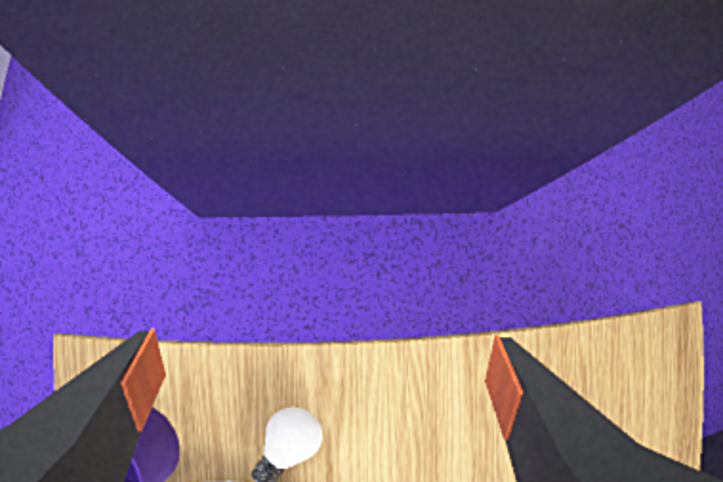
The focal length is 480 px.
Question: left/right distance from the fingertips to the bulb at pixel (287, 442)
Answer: left 4.7 centimeters

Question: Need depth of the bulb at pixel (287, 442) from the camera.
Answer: 37.4 centimeters

